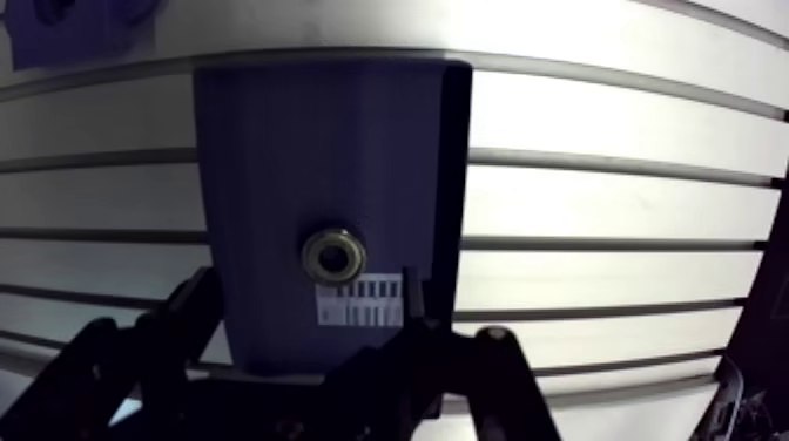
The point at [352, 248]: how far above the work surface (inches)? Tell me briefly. Measured up from the work surface, the point at [352, 248] is at 0.7in.
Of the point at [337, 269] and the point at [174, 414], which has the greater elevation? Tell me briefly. Of the point at [337, 269] and the point at [174, 414], the point at [174, 414] is higher.
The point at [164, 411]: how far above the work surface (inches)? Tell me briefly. The point at [164, 411] is 6.5in above the work surface.
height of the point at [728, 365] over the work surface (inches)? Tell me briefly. Relative to the work surface, the height of the point at [728, 365] is 0.0in.
